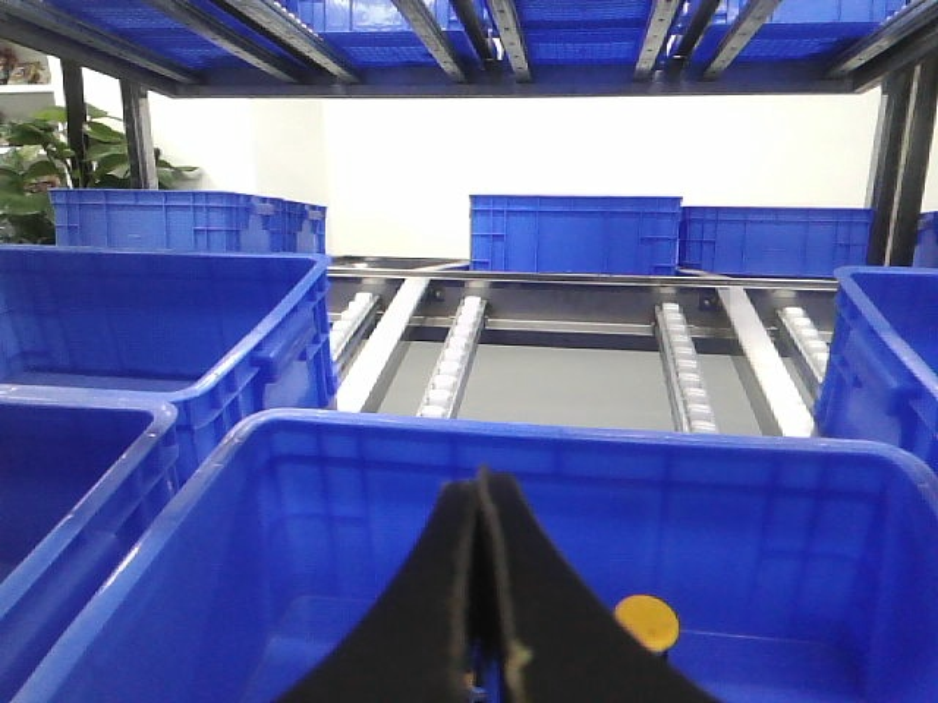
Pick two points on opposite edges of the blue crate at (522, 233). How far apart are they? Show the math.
True span ≈ 42.2 cm
Opposite edges: (473, 231), (678, 236)
Apparent span = √((678 - 473)² + (236 - 231)²) = 205 px
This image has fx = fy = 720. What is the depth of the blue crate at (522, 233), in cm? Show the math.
Distance = focal length · true span / apparent span = 720 · 42.2 / 205 = 148.2 cm
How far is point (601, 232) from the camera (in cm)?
149.6
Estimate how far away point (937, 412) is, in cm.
51.1
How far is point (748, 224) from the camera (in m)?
1.78
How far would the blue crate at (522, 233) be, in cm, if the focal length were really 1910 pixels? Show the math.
Distance = focal length · true span / apparent span = 1910 · 42.2 / 205 = 393.2 cm
